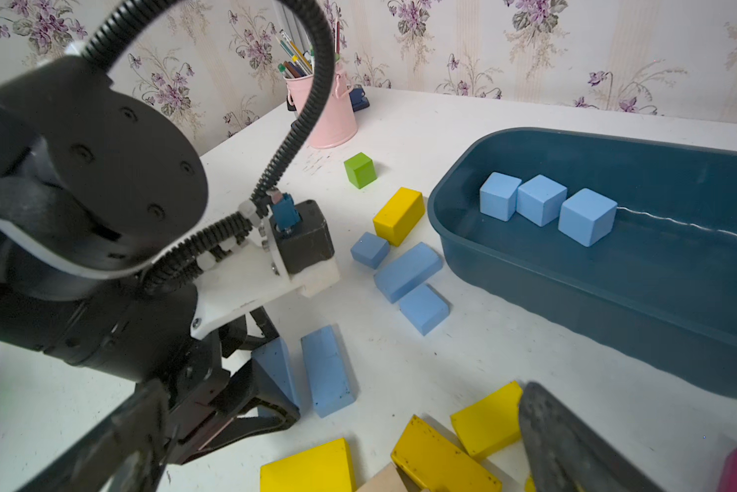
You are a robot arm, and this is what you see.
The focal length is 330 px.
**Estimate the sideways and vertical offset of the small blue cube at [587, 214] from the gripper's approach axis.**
20.8 centimetres right, 4.3 centimetres down

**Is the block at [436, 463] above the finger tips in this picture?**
no

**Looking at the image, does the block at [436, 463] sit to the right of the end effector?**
yes

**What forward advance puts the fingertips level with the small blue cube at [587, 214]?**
19.6 centimetres

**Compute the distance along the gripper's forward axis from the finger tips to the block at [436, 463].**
5.5 centimetres

